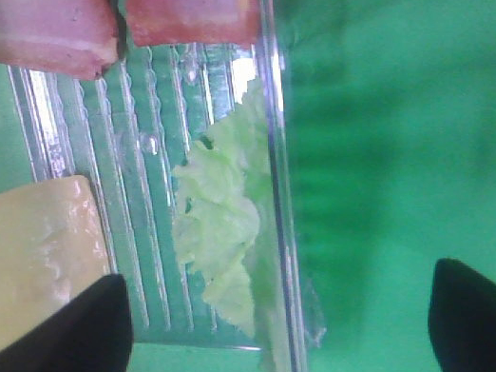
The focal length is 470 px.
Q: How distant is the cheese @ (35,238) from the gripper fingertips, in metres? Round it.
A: 0.13 metres
